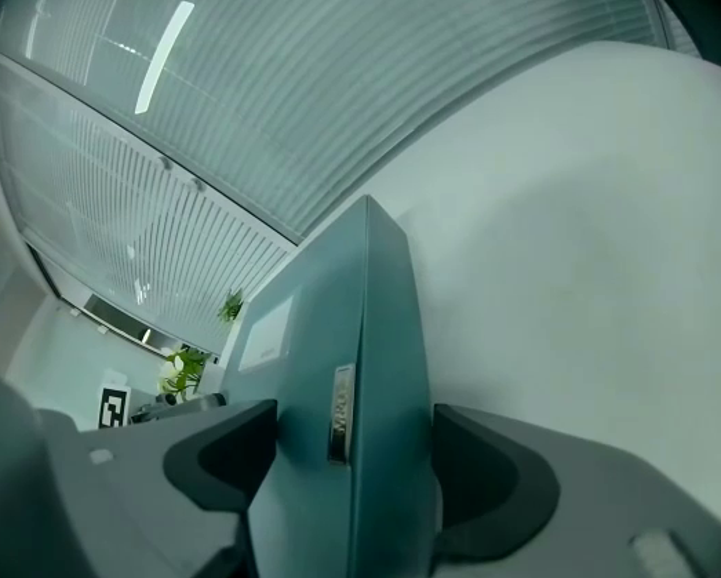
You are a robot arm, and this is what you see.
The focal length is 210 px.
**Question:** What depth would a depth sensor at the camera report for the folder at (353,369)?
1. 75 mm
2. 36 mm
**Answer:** 1. 75 mm

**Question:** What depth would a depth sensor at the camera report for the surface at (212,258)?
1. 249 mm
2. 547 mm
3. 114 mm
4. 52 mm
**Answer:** 2. 547 mm

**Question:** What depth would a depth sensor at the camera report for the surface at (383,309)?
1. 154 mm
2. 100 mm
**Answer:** 2. 100 mm

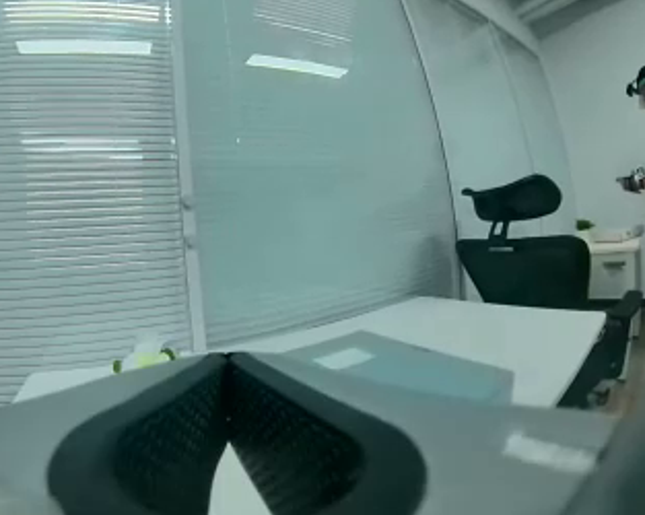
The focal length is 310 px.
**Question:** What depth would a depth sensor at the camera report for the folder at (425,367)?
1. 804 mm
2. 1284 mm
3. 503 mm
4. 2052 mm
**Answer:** 3. 503 mm

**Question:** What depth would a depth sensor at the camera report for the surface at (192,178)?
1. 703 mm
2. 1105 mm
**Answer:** 1. 703 mm

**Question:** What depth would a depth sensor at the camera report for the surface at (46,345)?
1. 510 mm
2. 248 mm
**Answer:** 1. 510 mm

